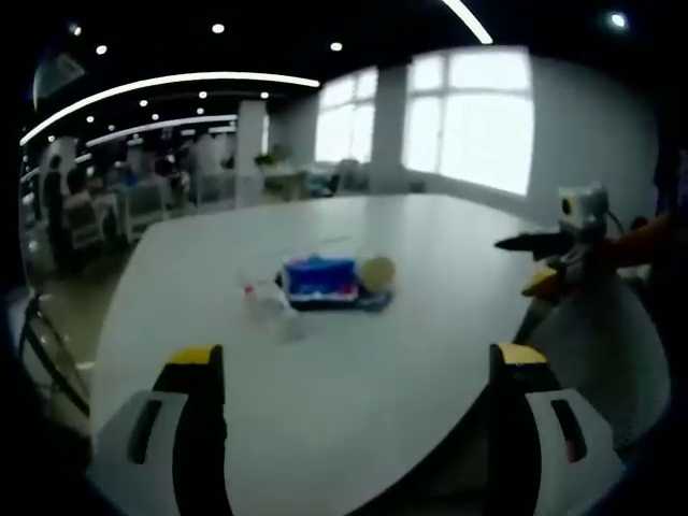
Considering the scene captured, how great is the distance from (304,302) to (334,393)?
19.9cm

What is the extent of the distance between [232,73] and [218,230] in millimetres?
3804

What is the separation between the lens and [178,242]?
0.611m

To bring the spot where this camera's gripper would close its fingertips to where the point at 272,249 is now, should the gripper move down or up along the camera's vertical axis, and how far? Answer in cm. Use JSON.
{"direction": "up", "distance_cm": 5.9}

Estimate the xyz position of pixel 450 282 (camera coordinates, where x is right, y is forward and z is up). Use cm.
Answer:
(24.0, 52.5, -7.2)

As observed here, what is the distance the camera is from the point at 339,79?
3.525 meters

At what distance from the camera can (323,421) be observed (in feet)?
0.673

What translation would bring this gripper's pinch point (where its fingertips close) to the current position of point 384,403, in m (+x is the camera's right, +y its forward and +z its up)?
(0.041, 0.110, -0.134)

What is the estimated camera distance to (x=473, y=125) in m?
2.065

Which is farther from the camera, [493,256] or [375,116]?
[375,116]

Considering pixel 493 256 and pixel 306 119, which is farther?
pixel 306 119

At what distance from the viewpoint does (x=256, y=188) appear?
2953 millimetres

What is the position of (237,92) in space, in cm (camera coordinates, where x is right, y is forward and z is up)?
(-258.8, 367.8, 356.2)

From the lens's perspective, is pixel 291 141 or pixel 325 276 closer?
pixel 325 276

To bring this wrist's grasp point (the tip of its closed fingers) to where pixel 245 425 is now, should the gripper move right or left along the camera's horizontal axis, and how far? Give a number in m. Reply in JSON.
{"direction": "left", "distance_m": 0.119}

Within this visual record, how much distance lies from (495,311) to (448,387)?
0.244m

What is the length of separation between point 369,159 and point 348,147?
55.7 cm

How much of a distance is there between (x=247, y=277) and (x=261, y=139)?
565.7 centimetres

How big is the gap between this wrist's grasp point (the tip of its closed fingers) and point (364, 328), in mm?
255

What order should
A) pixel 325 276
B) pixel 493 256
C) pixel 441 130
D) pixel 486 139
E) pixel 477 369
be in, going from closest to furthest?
pixel 477 369
pixel 325 276
pixel 493 256
pixel 486 139
pixel 441 130

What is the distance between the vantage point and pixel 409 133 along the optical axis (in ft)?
9.138

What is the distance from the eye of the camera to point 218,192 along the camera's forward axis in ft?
6.391

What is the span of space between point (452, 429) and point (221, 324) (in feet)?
1.237

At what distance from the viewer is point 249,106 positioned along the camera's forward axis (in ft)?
14.411

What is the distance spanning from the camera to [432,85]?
89.05 inches

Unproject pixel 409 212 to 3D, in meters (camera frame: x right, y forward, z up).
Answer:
(0.305, 1.213, 0.222)

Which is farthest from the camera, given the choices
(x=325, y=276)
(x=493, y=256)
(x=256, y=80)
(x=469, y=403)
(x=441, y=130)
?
(x=256, y=80)
